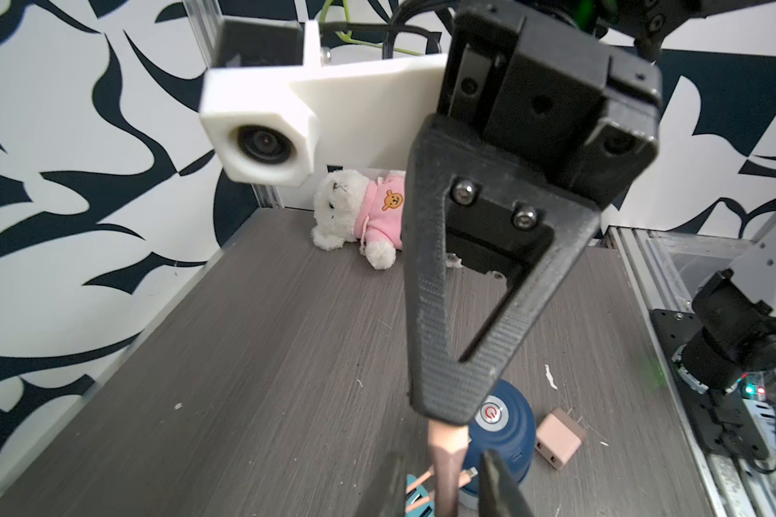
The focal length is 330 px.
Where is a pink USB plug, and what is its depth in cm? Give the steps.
Position in the image: (560, 434)
Endpoints: (542, 455), (573, 420)
Size in pixels = √((573 - 542)² + (455 - 420)²) = 47 px
True size ≈ 5.0 cm
Distance from the camera = focal length × true size / size in pixels = 330 × 5.0 / 47 = 35.1 cm
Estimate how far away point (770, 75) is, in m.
0.49
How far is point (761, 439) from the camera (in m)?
0.38
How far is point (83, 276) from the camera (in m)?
0.41
